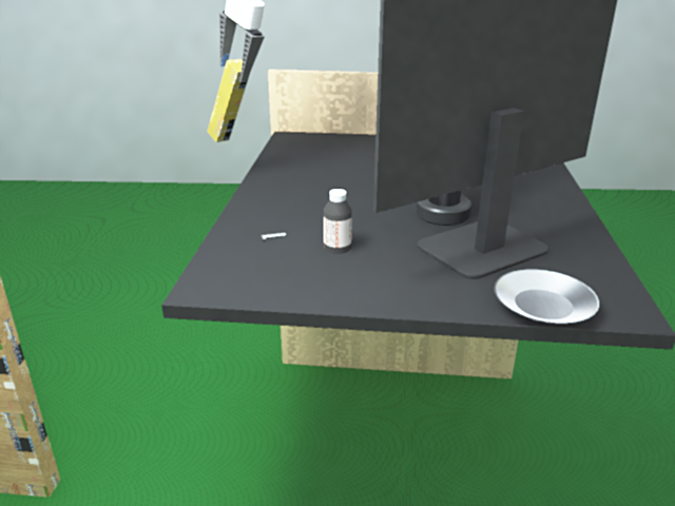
is the camera less than 0.8 m away from the bottle at column 338, row 224
Return a boolean.
False
Assess if the plate at column 546, row 296 is at a larger distance from the camera than the surface at column 473, row 241. Return a boolean.
False
Taking 0.66 m as the threshold, is the surface at column 594, row 226 beyond it from the camera? Return a boolean.
True
